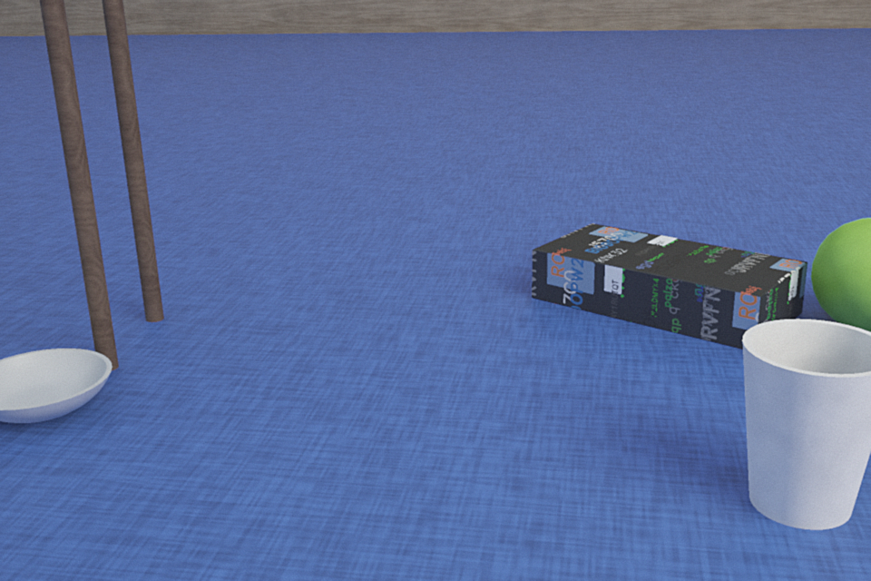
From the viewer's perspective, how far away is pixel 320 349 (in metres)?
0.657

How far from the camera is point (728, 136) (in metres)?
1.332

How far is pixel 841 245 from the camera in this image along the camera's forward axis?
0.640 meters

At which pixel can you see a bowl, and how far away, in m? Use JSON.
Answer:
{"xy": [49, 383], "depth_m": 0.604}

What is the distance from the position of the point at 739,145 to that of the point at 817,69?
2.824 feet

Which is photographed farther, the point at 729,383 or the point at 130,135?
the point at 130,135

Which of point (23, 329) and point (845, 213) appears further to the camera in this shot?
point (845, 213)

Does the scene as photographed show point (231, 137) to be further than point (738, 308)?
Yes

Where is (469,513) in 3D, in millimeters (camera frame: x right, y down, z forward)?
(17, 109, 462)

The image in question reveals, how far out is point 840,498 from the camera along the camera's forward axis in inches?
17.18

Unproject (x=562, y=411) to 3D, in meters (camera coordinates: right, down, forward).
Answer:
(0.075, 0.072, 0.561)

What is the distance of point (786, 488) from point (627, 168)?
2.506ft

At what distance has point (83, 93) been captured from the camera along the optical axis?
190.1 centimetres

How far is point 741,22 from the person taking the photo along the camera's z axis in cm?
291.0

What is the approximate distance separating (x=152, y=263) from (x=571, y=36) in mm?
2326

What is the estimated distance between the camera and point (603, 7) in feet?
9.730

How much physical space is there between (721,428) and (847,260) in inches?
7.00

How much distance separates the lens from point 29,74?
2.231m
